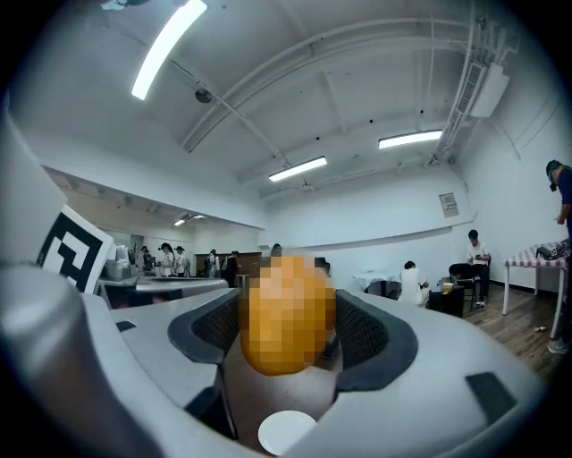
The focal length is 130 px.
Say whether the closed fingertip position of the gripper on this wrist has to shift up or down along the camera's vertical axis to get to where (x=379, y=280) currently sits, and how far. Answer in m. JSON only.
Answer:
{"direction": "down", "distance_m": 0.999}

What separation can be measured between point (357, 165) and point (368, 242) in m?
2.14

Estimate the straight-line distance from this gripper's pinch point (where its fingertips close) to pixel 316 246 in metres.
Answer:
4.06

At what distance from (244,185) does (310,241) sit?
2751 millimetres

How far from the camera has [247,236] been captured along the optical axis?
18.557 ft

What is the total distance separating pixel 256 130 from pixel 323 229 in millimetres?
3087

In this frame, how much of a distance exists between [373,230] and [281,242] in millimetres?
2849

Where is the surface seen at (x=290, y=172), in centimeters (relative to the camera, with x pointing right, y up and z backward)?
(9.5, 112.5, -287.8)

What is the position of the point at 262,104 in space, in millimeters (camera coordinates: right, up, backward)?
(-414, 2114, -1941)

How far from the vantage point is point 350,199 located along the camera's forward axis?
145.49 inches

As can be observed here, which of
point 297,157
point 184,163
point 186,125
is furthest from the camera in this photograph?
point 297,157

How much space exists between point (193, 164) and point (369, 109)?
397.5cm

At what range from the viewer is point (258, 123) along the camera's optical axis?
7.726ft

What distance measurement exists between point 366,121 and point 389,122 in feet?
1.67

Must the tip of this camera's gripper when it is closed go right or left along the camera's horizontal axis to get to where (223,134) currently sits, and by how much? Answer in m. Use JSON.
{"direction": "left", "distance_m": 1.340}

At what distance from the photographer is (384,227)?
3091 mm

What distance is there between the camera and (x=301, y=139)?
9.005ft

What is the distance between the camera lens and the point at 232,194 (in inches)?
149.68

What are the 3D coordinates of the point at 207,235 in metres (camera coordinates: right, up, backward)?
(-4.581, -0.721, -7.360)

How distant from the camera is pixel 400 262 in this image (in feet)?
9.02

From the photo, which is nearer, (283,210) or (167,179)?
(167,179)

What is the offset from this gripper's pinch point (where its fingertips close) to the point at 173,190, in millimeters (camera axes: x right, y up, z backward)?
(-2328, 731, -2230)

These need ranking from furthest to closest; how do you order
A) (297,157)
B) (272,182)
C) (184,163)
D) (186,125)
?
(272,182) → (297,157) → (184,163) → (186,125)

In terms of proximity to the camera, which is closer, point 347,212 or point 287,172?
point 287,172

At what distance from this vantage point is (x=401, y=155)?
2.67 meters

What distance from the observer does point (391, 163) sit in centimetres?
294.0
